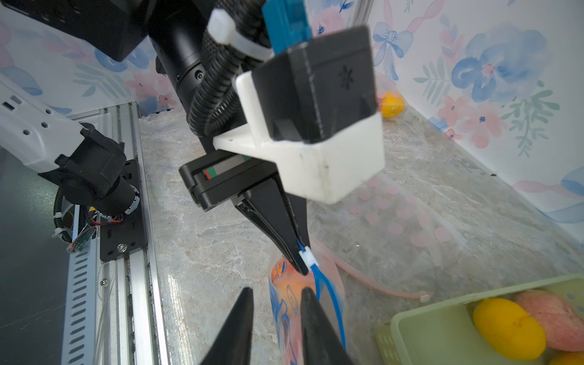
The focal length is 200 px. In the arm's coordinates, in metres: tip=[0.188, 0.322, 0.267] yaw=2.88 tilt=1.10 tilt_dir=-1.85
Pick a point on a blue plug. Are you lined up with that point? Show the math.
Blue plug: pixel (287, 22)
Spot straight below the gripper: (271, 331)
Offset right in the image ≈ -0.003 m
Offset up in the image ≈ 0.053 m
Image right, in the arm's axes = (cos(yaw), sin(yaw)) = (cos(2.88), sin(2.88)) = (-0.966, 0.259)
Image up, in the arm's axes = (-sin(yaw), cos(yaw)) = (-0.259, -0.966)
Move = offset right · image right + offset up · image up = -0.003 · (-0.966, 0.259) + 0.053 · (-0.259, -0.966) = (-0.011, -0.052) m
Target = tip + move = (0.188, 0.322) + (-0.011, -0.052) = (0.177, 0.270) m
Length of the move = √((-0.011)² + (-0.052)²) = 0.053 m
Lined up (within 0.02 m)? 0.053 ≥ 0.02, so no
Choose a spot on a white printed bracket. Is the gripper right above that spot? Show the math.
White printed bracket: pixel (319, 167)
Spot straight below the gripper: (271, 331)
Offset right in the image ≈ 0.008 m
Offset up in the image ≈ 0.023 m
Image right, in the arm's axes = (cos(yaw), sin(yaw)) = (cos(2.88), sin(2.88)) = (-0.966, 0.259)
Image up, in the arm's axes = (-sin(yaw), cos(yaw)) = (-0.259, -0.966)
Move = offset right · image right + offset up · image up = 0.008 · (-0.966, 0.259) + 0.023 · (-0.259, -0.966) = (-0.014, -0.020) m
Target = tip + move = (0.188, 0.322) + (-0.014, -0.020) = (0.174, 0.302) m
Length of the move = √((-0.014)² + (-0.020)²) = 0.024 m
Lined up (within 0.02 m)? 0.024 ≥ 0.02, so no
